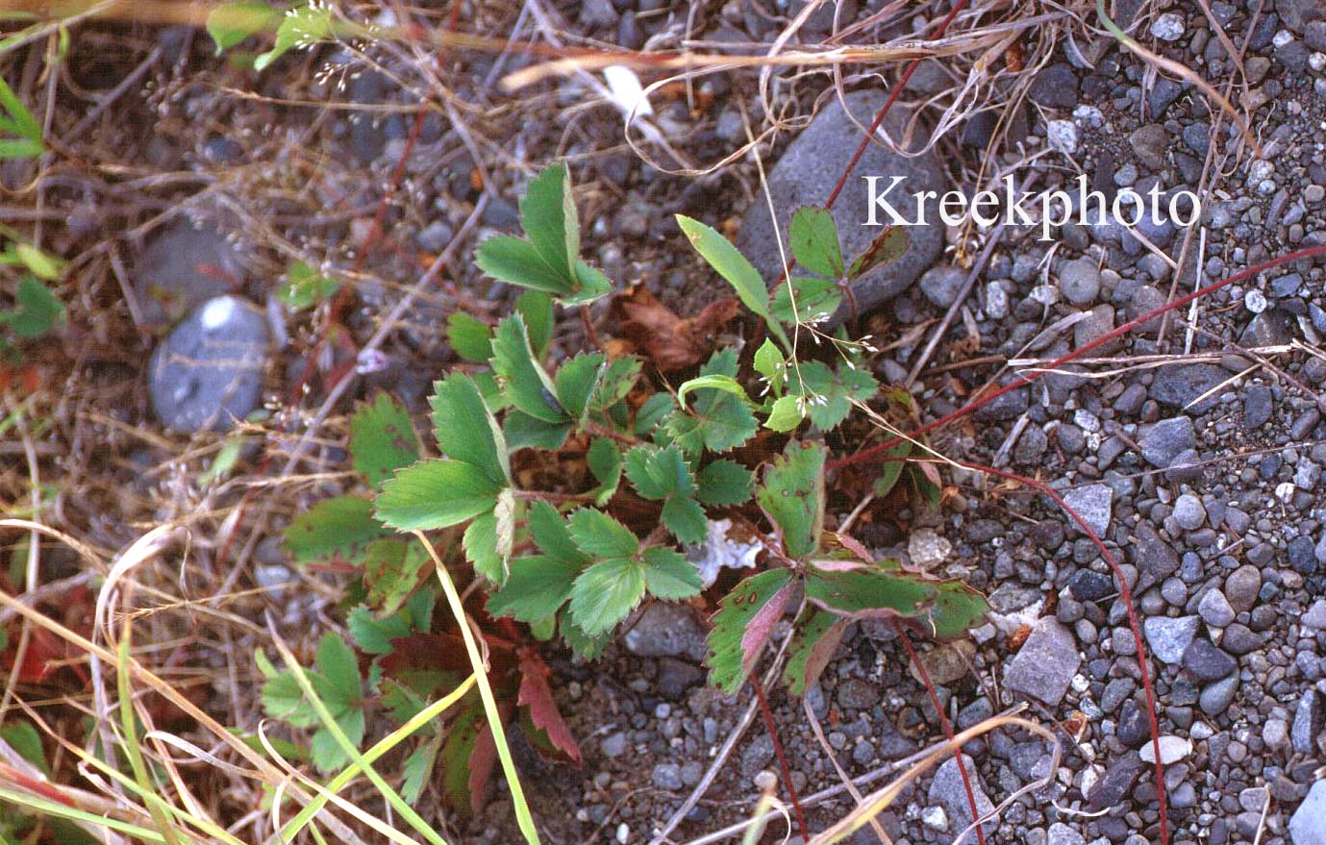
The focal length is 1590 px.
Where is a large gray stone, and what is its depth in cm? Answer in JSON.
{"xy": [854, 199], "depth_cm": 47.1}
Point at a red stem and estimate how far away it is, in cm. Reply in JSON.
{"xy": [945, 729], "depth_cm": 42.8}
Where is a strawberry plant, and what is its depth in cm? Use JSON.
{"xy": [612, 488], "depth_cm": 42.9}
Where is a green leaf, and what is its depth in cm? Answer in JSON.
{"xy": [868, 593], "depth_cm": 41.5}
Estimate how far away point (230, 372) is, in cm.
55.8
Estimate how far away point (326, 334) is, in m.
0.54
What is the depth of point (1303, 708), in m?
0.41
